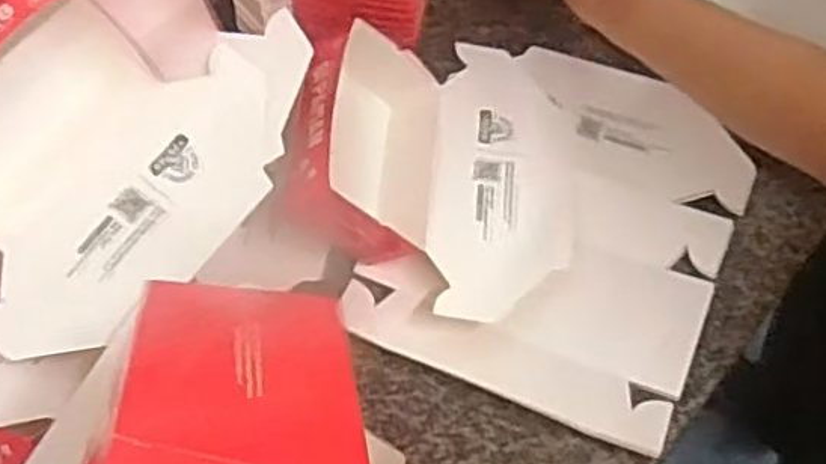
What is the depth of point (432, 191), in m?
0.740
